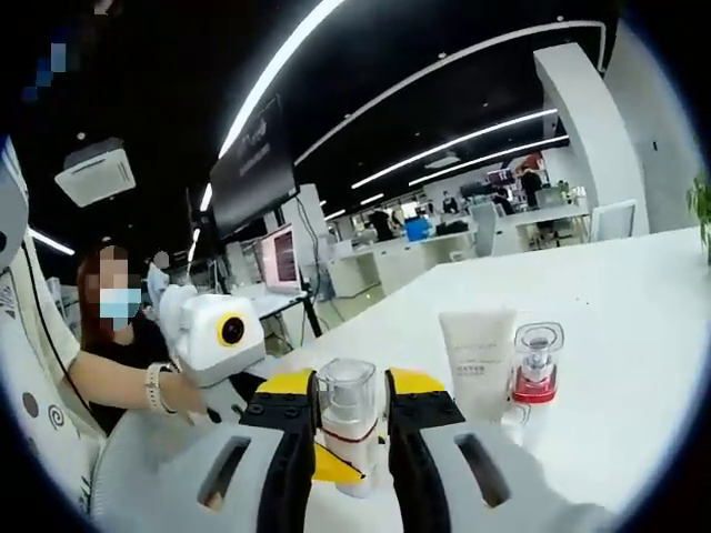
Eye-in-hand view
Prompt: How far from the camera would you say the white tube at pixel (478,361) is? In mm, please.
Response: Somewhere near 147 mm.

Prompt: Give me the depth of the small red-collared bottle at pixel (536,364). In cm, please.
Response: Somewhere near 11.5 cm.

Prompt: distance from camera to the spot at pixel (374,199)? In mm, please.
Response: 5449 mm, roughly.

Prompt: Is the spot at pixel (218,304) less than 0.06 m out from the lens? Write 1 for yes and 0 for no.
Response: 0

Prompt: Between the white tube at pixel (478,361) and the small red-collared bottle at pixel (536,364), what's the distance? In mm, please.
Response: That's roughly 46 mm.

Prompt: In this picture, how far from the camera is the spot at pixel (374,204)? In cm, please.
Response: 546.7 cm, roughly.

